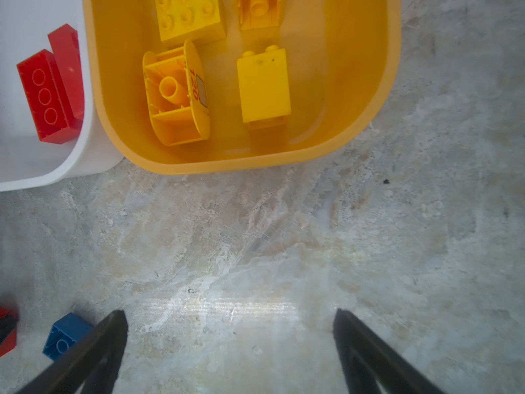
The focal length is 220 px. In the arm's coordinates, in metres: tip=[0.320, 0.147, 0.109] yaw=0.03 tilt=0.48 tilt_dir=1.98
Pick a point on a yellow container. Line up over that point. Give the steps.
Yellow container: pixel (340, 38)
Where the gripper would land: (251, 256)
Gap right in the image ≈ 0.064 m
Gap up in the image ≈ 0.149 m
Image right, in the arm's axes = (cos(yaw), sin(yaw)) = (cos(0.03), sin(0.03)) = (1.000, 0.030)
Image up, in the arm's axes = (-sin(yaw), cos(yaw)) = (-0.030, 1.000)
Move = gap right × image right + gap up × image up = 0.064 × (1.000, 0.030) + 0.149 × (-0.030, 1.000) = (0.060, 0.151) m
New position = tip + move = (0.320, 0.147) + (0.060, 0.151) = (0.380, 0.298) m
Length of the move = √(0.060² + 0.151²) = 0.162 m
Lined up before the move (within 0.02 m)? 0.162 ≥ 0.02, so no
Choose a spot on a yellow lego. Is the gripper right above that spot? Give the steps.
Yellow lego: pixel (263, 74)
Where the gripper would land: (251, 256)
Gap right in the image ≈ 0.013 m
Gap up in the image ≈ 0.123 m
Image right, in the arm's axes = (cos(yaw), sin(yaw)) = (cos(0.03), sin(0.03)) = (1.000, 0.030)
Image up, in the arm's axes = (-sin(yaw), cos(yaw)) = (-0.030, 1.000)
Move = gap right × image right + gap up × image up = 0.013 × (1.000, 0.030) + 0.123 × (-0.030, 1.000) = (0.009, 0.123) m
New position = tip + move = (0.320, 0.147) + (0.009, 0.123) = (0.329, 0.270) m
Length of the move = √(0.009² + 0.123²) = 0.123 m
Lined up (within 0.02 m)? 0.123 ≥ 0.02, so no
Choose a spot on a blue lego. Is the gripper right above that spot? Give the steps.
Blue lego: pixel (71, 329)
Where the gripper would land: (251, 256)
Gap right in the image ≈ -0.167 m
Gap up in the image ≈ -0.067 m
Image right, in the arm's axes = (cos(yaw), sin(yaw)) = (cos(0.03), sin(0.03)) = (1.000, 0.030)
Image up, in the arm's axes = (-sin(yaw), cos(yaw)) = (-0.030, 1.000)
Move = gap right × image right + gap up × image up = -0.167 × (1.000, 0.030) + (-0.067) × (-0.030, 1.000) = (-0.165, -0.072) m
New position = tip + move = (0.320, 0.147) + (-0.165, -0.072) = (0.155, 0.075) m
Length of the move = √((-0.165)² + (-0.072)²) = 0.180 m
Lined up (within 0.02 m)? 0.180 ≥ 0.02, so no
